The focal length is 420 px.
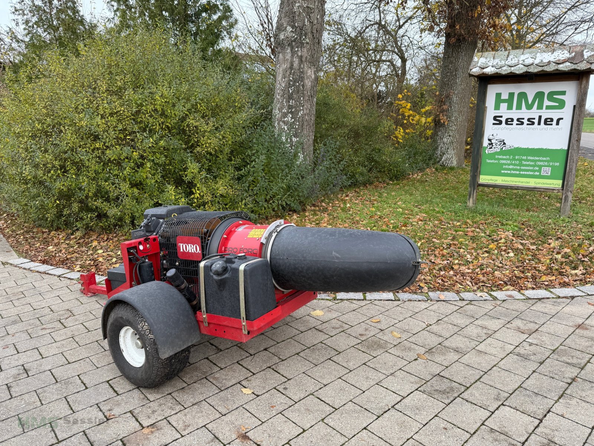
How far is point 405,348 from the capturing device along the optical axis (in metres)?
3.43

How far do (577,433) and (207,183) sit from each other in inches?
204

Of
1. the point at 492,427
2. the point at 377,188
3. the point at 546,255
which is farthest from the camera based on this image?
the point at 377,188

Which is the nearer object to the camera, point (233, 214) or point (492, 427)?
point (492, 427)

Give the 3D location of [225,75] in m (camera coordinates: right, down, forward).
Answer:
(-1.29, -2.67, 7.57)

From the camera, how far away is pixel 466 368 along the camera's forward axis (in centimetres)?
313

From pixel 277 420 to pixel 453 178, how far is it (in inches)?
356

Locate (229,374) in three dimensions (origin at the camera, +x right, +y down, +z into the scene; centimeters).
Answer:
(-50, 112, 308)

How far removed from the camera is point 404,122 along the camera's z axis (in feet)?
45.0

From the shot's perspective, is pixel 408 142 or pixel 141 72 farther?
pixel 408 142

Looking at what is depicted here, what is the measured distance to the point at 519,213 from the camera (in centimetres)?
696

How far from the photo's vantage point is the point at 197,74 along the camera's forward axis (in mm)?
6637

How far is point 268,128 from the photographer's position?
24.6ft

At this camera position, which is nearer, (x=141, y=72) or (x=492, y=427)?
(x=492, y=427)

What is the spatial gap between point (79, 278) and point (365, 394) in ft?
13.0

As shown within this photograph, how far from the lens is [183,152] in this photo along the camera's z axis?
6.18 meters

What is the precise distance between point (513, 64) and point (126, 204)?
20.6ft

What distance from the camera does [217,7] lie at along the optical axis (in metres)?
11.2

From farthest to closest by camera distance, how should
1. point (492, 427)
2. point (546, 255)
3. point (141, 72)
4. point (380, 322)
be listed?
1. point (141, 72)
2. point (546, 255)
3. point (380, 322)
4. point (492, 427)

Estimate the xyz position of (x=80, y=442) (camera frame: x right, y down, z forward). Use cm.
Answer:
(-125, 126, 240)

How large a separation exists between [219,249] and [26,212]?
19.9 ft

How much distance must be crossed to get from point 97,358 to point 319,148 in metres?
6.58

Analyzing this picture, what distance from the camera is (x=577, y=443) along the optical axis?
92.7 inches
